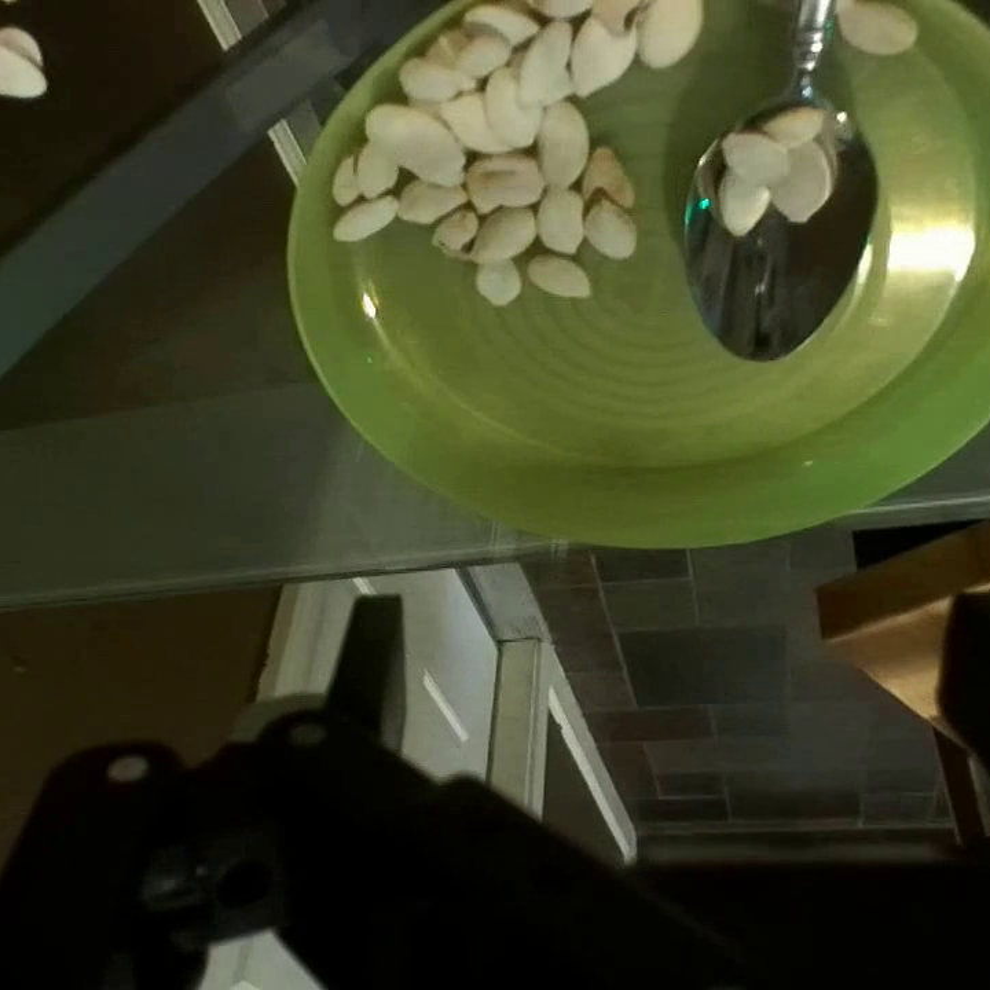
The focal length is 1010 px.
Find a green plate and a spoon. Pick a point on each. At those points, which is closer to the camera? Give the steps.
Green plate: at (565, 410), depth ≈ 30.1 cm
Spoon: at (773, 277), depth ≈ 24.1 cm
Comparison: 24.1 < 30.1
Answer: spoon
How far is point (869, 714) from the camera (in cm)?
194.0
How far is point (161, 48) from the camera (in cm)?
23.1
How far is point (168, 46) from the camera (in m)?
0.230
